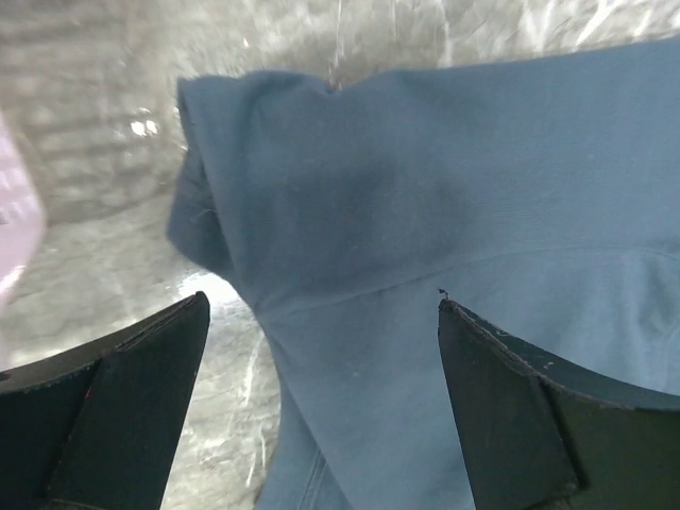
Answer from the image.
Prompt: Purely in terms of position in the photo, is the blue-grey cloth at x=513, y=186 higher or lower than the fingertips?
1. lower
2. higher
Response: 2. higher

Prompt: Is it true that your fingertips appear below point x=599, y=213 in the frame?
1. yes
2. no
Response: 1. yes

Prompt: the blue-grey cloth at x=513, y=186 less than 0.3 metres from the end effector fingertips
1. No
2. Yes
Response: 2. Yes

